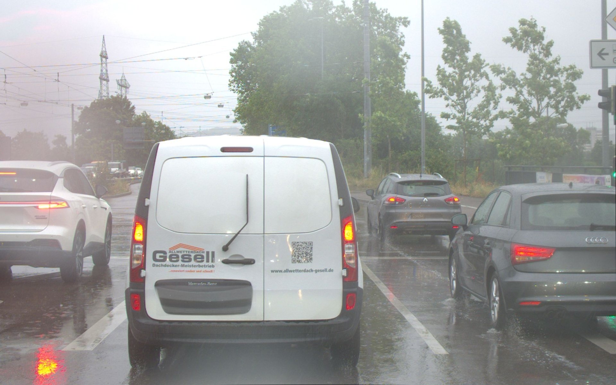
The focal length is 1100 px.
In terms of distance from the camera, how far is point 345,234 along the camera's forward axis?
303 inches

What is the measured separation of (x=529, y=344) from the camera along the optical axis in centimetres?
970

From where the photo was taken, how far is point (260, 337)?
298 inches

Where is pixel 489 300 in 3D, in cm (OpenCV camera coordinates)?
(169, 102, 1008)

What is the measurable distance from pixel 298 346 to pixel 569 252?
10.6 ft

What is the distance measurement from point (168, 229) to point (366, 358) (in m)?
1.65

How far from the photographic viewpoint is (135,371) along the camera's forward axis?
25.0ft

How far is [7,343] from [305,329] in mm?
7660

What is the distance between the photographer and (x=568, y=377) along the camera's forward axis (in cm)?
962

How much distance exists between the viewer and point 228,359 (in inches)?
299

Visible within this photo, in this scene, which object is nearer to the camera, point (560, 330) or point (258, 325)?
point (258, 325)

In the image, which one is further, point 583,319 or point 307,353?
point 583,319

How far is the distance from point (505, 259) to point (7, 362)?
23.9 feet

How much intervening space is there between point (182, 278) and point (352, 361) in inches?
52.3

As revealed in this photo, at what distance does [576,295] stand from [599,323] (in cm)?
34

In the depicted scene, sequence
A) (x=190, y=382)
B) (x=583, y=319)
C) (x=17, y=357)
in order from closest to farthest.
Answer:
1. (x=190, y=382)
2. (x=583, y=319)
3. (x=17, y=357)

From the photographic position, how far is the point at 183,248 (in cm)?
765

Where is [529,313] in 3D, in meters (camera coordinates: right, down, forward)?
(1.97, 1.09, 9.70)

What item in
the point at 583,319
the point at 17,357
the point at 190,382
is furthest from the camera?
the point at 17,357

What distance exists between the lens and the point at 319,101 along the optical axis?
255ft

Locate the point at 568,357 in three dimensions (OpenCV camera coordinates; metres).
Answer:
(2.29, 1.47, 9.63)

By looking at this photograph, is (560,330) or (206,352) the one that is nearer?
(206,352)

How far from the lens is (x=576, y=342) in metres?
9.69
